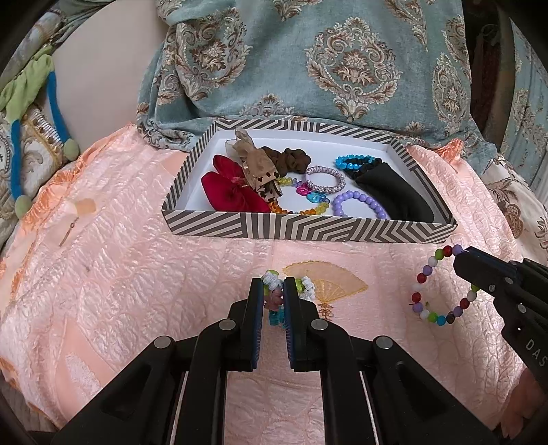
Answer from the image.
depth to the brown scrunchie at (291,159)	27cm
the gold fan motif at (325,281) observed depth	18cm
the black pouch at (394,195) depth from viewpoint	22cm
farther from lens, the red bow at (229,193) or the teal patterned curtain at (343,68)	the teal patterned curtain
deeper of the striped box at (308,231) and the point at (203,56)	the point at (203,56)
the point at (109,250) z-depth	17cm
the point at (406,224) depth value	18cm
